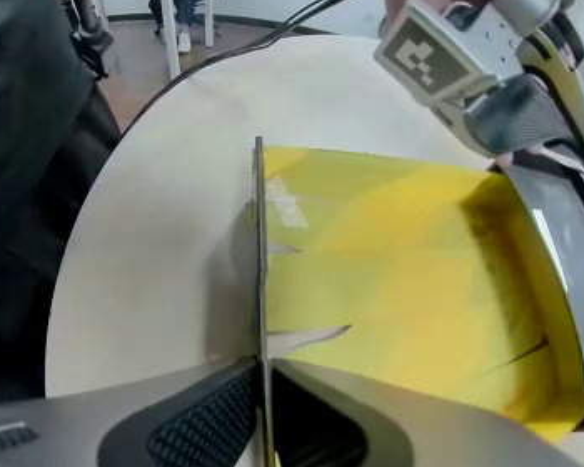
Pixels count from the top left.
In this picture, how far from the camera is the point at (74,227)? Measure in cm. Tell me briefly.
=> Depth: 14 cm.
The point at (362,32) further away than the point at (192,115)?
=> Yes.
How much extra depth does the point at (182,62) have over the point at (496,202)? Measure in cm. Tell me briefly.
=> 149 cm more distance.
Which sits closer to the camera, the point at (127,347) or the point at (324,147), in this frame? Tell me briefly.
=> The point at (127,347), by the look of it.
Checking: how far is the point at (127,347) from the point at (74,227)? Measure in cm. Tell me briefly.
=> Roughly 9 cm.
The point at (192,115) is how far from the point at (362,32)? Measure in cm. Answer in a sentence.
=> It's about 288 cm.
